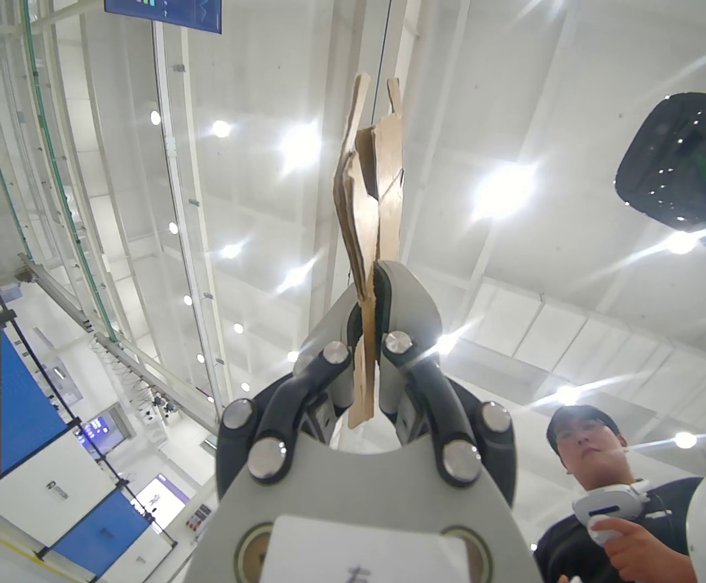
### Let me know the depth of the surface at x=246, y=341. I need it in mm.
5239

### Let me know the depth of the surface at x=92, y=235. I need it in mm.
4250

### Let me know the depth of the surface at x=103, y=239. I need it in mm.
4379

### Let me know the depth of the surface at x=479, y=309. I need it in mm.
3688

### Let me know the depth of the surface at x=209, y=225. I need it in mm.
4348

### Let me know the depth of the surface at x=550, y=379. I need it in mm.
3504

